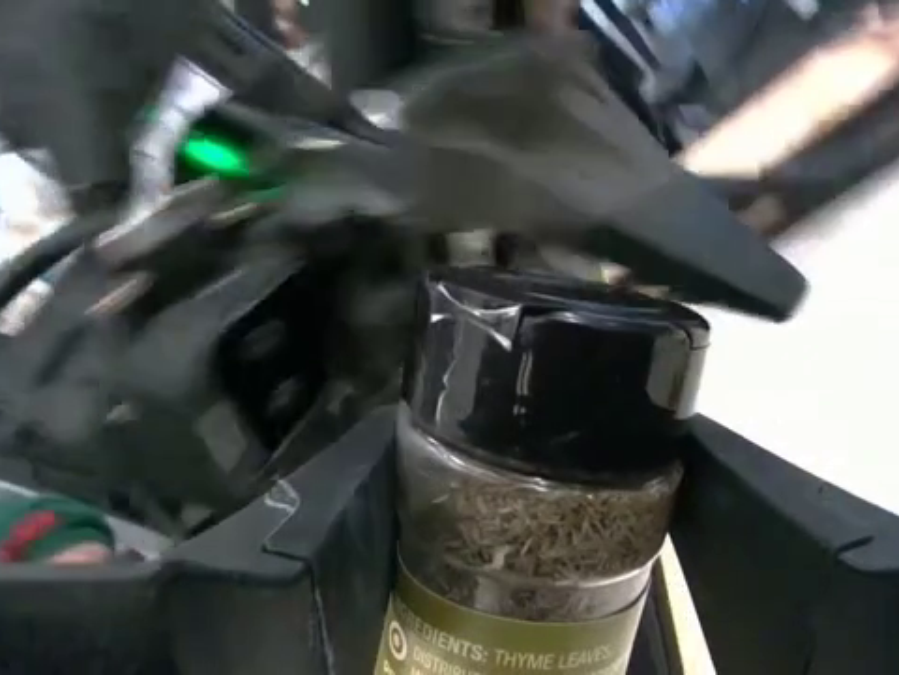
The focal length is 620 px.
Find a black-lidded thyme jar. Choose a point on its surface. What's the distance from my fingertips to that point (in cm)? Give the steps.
Where the fingertips would meet: at (544, 442), depth: about 10.9 cm
Black-lidded thyme jar: at (553, 368), depth: about 8.0 cm
Forward = object depth - fingertip depth = 8.0 - 10.9 = -2.9 cm
Right of the fingertips: about -0.2 cm
Down from the fingertips: about -1.5 cm
Straight-line distance = sqrt(forward^2 + right^2 + down^2) = sqrt((-2.9)^2 + (-0.2)^2 + (-1.5)^2) = 3.3 cm
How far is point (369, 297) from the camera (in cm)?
15.3
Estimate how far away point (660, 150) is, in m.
0.119
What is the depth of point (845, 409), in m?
0.394
